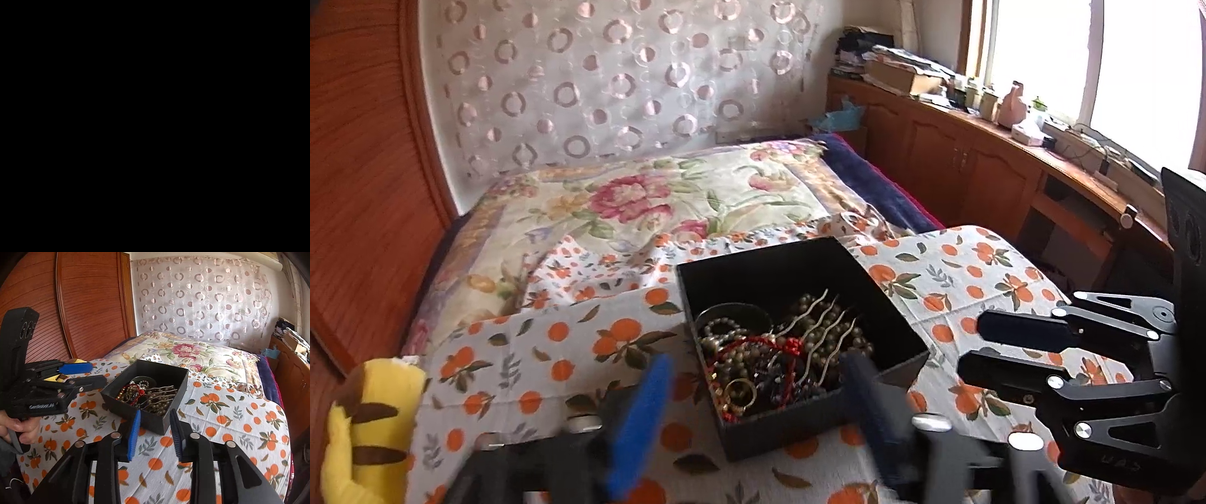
Which one is deeper in the image, the wooden wardrobe at pixel column 77, row 309 or the spot at pixel column 95, row 362? wooden wardrobe at pixel column 77, row 309
Distance from camera to the spot at pixel column 68, row 350 minus distance to the spot at pixel column 150, row 409: what is it, in cm? 54.1
Is the camera more than 85 cm away from the spot at pixel column 167, row 350? (yes/no) yes
What's the z-distance of the spot at pixel column 214, row 330 from the camera, in cm? 170.1
Which is farther from the spot the photo was taken from, the spot at pixel column 228, row 303 or the spot at pixel column 92, row 298? spot at pixel column 228, row 303
how far between the spot at pixel column 167, row 350 and the wooden wardrobe at pixel column 77, row 309
Use cm. 87.4
How far are the spot at pixel column 95, row 362 and the spot at pixel column 214, row 330 from each other, in cm? 188.4
